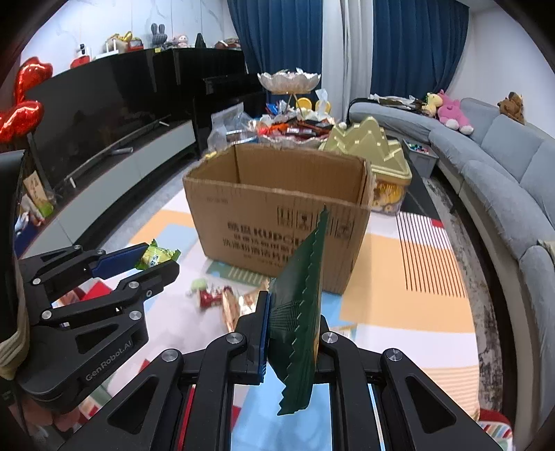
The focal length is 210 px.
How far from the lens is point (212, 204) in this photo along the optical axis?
255mm

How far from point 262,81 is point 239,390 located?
2.357 ft

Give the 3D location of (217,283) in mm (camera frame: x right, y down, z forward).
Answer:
(-98, 70, 317)

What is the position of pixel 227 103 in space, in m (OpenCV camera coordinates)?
(-0.511, -1.296, 1.710)

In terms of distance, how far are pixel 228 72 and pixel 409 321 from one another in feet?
9.113

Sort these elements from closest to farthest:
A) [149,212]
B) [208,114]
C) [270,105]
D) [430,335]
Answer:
1. [430,335]
2. [270,105]
3. [149,212]
4. [208,114]

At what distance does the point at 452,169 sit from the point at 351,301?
4.578 ft

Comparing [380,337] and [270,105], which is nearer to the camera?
[380,337]

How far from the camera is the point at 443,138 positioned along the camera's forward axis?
111.0 cm

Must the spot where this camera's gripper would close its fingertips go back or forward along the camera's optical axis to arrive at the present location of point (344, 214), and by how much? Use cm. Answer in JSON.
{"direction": "forward", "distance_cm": 7.0}

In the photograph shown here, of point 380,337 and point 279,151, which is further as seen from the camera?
point 279,151

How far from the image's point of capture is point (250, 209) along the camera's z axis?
0.238 metres

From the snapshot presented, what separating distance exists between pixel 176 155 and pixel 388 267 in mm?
1651

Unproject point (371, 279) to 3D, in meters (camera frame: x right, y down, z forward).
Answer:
(0.143, 0.064, 0.311)

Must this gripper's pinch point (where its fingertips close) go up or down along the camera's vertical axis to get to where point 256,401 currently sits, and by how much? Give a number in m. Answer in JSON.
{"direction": "down", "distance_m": 0.149}

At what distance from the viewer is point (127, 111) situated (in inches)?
43.21

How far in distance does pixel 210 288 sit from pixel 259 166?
220 millimetres

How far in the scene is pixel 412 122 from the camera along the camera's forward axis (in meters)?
1.373

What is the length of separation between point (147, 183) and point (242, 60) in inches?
83.81

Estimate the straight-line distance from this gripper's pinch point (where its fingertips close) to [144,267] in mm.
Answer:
114

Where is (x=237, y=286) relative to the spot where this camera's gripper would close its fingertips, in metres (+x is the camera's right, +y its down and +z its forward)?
(-0.066, 0.035, 0.184)

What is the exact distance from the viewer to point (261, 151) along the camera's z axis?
13.35 inches

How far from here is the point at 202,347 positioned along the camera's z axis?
242 millimetres

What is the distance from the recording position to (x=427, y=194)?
1.630 feet

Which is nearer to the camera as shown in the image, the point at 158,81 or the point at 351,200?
the point at 351,200

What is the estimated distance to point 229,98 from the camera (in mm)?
1699

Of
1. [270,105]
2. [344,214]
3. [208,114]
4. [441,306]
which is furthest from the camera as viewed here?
[208,114]
